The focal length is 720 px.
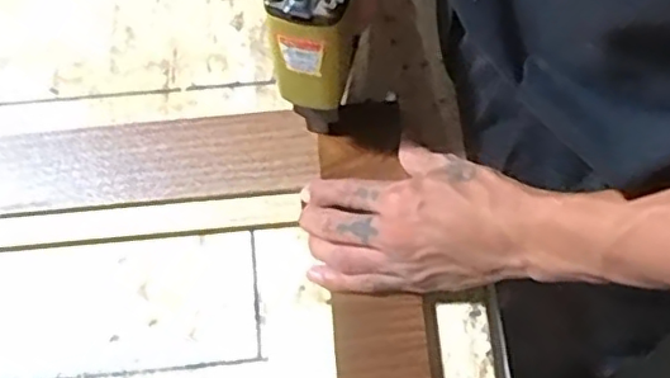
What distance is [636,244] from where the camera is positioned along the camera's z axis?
1.176ft

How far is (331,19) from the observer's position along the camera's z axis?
1.265 feet

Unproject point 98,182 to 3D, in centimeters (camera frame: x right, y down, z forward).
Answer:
(-16.2, -0.3, 50.8)

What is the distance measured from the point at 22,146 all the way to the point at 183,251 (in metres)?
0.13

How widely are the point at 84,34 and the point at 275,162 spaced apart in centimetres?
18.9

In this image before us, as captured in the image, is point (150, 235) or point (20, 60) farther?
point (20, 60)

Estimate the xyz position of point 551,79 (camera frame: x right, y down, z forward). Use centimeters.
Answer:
(11.0, -5.5, 36.5)

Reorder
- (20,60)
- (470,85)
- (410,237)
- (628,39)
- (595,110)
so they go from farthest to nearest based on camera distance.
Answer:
(20,60) → (470,85) → (410,237) → (595,110) → (628,39)

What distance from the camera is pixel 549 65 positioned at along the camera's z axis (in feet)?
1.20

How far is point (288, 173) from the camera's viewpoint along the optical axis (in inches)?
19.87

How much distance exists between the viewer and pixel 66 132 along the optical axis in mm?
526

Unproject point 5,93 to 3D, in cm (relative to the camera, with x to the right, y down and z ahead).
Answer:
(-24.1, -6.8, 55.5)

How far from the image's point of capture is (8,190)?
1.661 ft

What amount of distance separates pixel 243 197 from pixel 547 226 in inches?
8.31

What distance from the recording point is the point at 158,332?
48.5cm

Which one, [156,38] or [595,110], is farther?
[156,38]

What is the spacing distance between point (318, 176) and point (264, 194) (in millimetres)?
39

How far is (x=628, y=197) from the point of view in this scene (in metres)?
0.37

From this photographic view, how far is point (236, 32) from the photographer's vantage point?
0.57 m

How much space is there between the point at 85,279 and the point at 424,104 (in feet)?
0.88

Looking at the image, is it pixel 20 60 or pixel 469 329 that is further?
pixel 20 60

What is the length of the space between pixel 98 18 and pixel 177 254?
0.20 meters

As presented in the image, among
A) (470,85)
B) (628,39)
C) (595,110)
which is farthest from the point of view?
(470,85)
